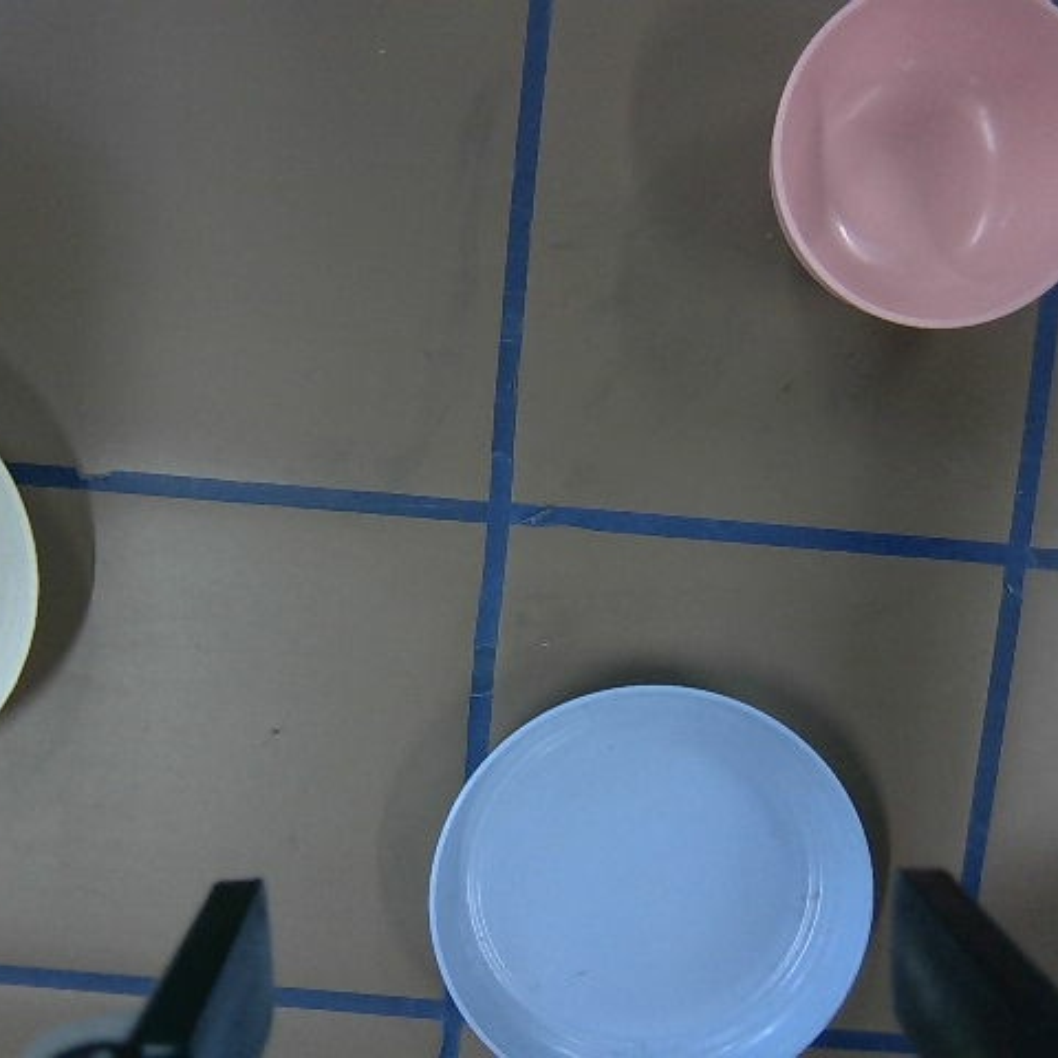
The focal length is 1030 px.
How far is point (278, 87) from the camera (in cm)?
44.8
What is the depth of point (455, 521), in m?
0.468
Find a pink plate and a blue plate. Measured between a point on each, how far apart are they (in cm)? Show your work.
Pink plate: at (946, 133), depth ≈ 44.2 cm
Blue plate: at (653, 871), depth ≈ 48.1 cm
Offset in the image plane ≈ 35.3 cm
Depth offset = 48.1 - 44.2 = 3.9 cm
Straight-line distance = √(offset in the image plane² + depth offset²) = √(35.3² + 3.9²) = 35.5 cm
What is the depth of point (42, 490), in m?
0.465
